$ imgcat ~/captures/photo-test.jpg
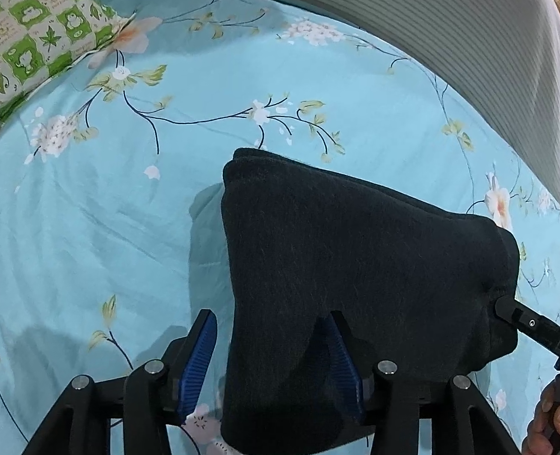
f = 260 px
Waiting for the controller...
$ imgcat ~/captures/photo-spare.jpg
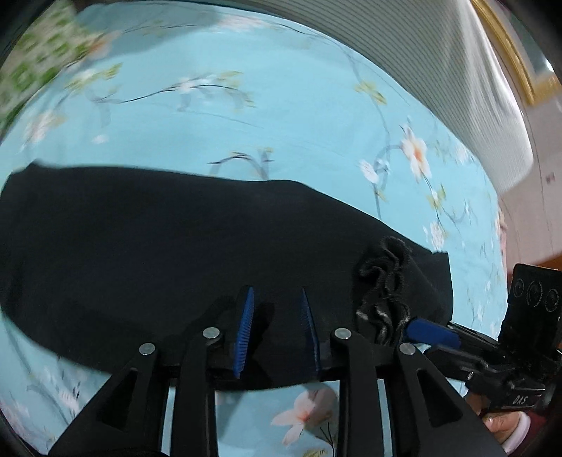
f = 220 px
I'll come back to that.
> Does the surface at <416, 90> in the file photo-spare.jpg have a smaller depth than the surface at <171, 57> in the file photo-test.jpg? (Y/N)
N
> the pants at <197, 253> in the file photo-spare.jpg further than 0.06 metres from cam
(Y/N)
Y
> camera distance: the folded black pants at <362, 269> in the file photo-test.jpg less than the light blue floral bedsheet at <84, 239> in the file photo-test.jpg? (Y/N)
Y
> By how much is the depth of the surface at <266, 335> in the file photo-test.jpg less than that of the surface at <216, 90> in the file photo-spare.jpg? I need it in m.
0.107
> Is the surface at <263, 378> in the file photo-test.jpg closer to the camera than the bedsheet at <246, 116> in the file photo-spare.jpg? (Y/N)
Y
